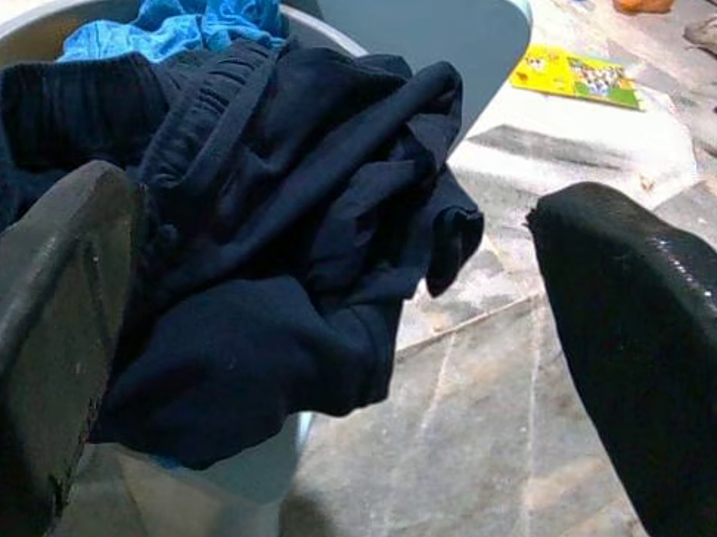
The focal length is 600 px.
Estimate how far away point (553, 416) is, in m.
0.87
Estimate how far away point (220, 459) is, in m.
0.26
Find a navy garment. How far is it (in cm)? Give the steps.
Pixel: (309, 199)
Edge pixels: (151, 68), (189, 464)
Apparent size = sqrt((189 - 151)^2 + (464 - 68)^2) = 398 px
Physical size ≈ 17.7 cm
Distance = focal length * physical size / apparent size = 600 * 17.7 / 398 = 26.7 cm
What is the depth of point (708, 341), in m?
0.06
